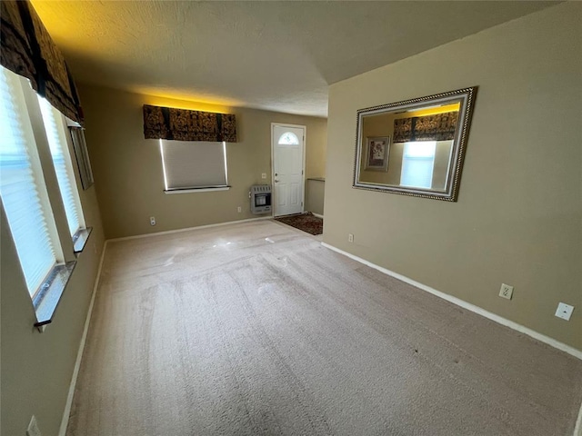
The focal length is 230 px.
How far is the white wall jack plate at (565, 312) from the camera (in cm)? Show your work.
Endpoints: (556, 308), (572, 314)
Actual size ≈ 11.8 cm
Size in pixels = √((572 − 556)² + (314 − 308)²) = 17 px
Distance from the camera = focal length × actual size ÷ size in pixels = 230 × 11.8 ÷ 17 = 159.6 cm
